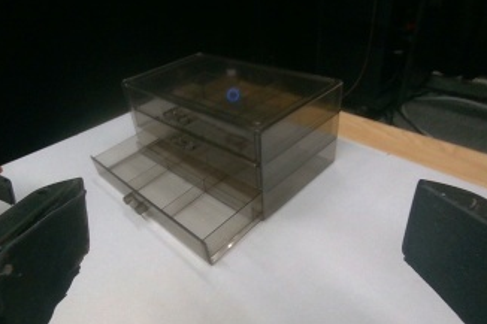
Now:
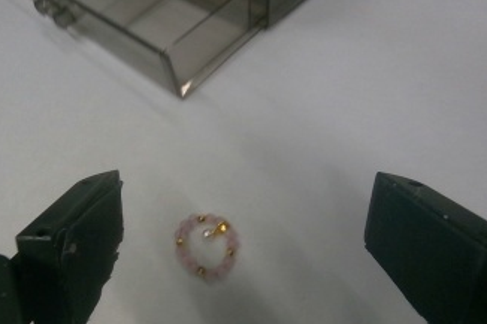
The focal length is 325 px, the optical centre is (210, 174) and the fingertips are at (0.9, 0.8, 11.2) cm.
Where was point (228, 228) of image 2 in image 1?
out of view
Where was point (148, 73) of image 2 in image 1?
[190, 246]
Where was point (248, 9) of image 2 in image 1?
[252, 207]
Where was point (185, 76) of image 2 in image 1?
[214, 250]
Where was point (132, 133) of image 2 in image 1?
[180, 286]
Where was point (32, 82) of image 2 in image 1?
[117, 248]
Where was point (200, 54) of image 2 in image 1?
[223, 236]
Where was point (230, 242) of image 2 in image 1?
out of view
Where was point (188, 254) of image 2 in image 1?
out of view
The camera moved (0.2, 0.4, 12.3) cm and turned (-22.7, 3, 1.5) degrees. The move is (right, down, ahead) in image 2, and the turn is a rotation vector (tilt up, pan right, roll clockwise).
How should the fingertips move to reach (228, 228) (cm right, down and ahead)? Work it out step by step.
In image 1: out of view, so can't triangulate
Depth ≈ 13.8 cm
Right of the camera = (x − centre x) × depth ÷ focal length = (228 − 210) × 13.8 ÷ 325 = 0.8 cm
Down from the camera = (y − centre y) × depth ÷ focal length = (228 − 174) × 13.8 ÷ 325 = 2.3 cm
From the fingertips = (right, down, depth) − fingertips = (0.8, 2.3, 13.8) − (0.9, 0.8, 11.2) = (-0.1, 1.5, 2.6) cm
Is that point where the fingertips would close? no
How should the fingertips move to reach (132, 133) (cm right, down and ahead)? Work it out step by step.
In image 1: (180, 286)
Lens distortion: small
With the camera's turn undone = (180, 286) rotated by (22.7, -3, -1.5) degrees = (166, 154)
Disparity in x = 166 − 132 = 34 px
Pixels from centre = 166 − 210 = -44 px
Depth = (focal length × move right − pixels from centre × move ahead) ÷ disparity = (325 × 0.2 − (-44) × 12.3) ÷ 34 = (65 − (-541.2)) ÷ 34 = 606.2 ÷ 34 = 17.8 cm
Right of the camera = (x − centre x) × depth ÷ focal length = (132 − 210) × 17.8 ÷ 325 = -4.3 cm
Down from the camera = (y − centre y) × depth ÷ focal length = (133 − 174) × 17.8 ÷ 325 = -2.2 cm
From the fingertips = (right, down, depth) − fingertips = (-4.3, -2.2, 17.8) − (0.9, 0.8, 11.2) = (-5.2, -3.0, 6.6) cm
Is that point where the fingertips would close? no
